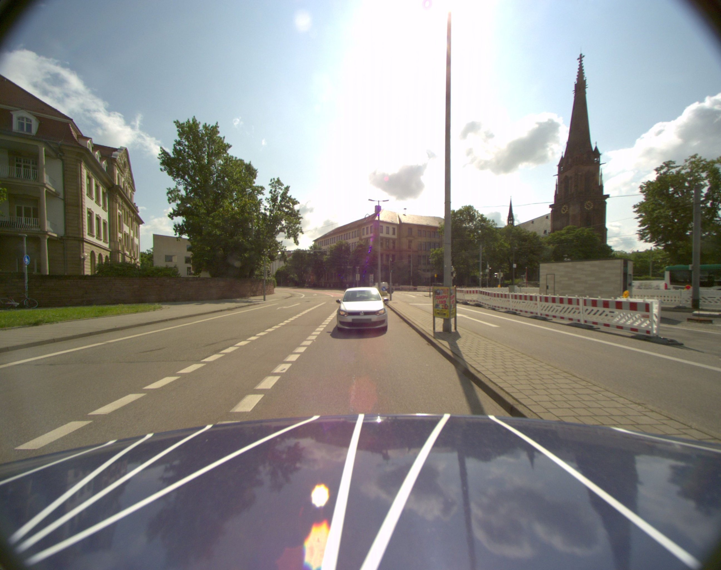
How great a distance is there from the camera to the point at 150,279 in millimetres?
21130

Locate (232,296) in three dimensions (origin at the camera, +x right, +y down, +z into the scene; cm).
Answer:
(-1458, 98, 2843)

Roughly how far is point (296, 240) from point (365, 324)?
1058 inches

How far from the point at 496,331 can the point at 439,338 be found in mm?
2933

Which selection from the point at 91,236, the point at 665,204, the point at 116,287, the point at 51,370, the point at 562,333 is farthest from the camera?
the point at 665,204

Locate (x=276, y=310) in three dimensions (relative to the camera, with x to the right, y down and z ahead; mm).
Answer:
(-5744, 1537, 16999)

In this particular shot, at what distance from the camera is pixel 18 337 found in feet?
27.2

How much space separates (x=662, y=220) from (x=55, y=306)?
6685cm

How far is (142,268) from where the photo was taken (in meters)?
21.5

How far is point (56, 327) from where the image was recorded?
10.0m

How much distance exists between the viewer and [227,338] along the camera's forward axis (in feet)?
27.4

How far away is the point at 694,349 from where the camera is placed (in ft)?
21.2

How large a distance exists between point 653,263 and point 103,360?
65.6 metres

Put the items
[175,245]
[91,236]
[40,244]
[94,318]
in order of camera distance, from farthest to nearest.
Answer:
1. [175,245]
2. [91,236]
3. [40,244]
4. [94,318]

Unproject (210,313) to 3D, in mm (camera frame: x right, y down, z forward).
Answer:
(-9226, 1584, 15397)

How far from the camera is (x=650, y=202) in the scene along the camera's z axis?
136 ft

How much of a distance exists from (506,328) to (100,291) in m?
26.5

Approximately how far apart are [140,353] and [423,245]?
7811cm

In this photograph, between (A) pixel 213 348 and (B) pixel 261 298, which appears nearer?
(A) pixel 213 348

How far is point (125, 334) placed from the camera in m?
9.55

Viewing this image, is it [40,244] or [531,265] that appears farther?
[531,265]

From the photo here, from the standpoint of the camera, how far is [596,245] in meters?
74.8

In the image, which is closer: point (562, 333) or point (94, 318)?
point (562, 333)
